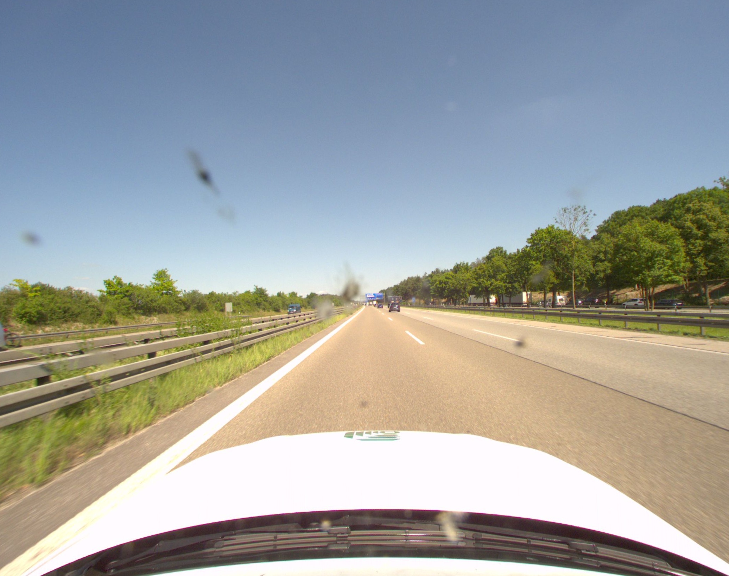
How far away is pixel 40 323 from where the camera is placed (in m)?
16.8

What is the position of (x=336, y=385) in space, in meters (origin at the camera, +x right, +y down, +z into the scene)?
(-0.52, 1.79, 6.23)

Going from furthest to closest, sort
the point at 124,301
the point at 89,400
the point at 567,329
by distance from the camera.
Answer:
the point at 124,301, the point at 567,329, the point at 89,400

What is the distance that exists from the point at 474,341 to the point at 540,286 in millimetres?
34424

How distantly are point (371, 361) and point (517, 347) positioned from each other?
16.8 ft

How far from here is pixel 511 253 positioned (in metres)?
67.0

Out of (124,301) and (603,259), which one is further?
(603,259)

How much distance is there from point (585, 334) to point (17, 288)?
48056 mm

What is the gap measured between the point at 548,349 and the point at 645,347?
9.43ft

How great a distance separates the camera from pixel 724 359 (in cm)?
795

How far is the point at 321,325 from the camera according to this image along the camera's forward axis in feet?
69.8

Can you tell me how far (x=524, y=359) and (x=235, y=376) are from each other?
6.96 m

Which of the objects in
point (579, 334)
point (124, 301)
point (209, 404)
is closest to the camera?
point (209, 404)

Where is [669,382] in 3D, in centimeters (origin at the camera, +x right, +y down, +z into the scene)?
(540, 165, 593)

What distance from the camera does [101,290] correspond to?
44.9 metres

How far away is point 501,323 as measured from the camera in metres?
21.8

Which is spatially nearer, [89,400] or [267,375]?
[89,400]

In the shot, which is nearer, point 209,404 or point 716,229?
point 209,404

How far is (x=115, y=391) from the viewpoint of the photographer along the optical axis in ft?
14.8

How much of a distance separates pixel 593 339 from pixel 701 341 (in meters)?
3.12

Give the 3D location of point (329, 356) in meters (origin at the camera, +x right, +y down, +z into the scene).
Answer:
(-0.98, 1.95, 9.70)

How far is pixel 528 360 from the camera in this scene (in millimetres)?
8396

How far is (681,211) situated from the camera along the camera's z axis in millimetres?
53481
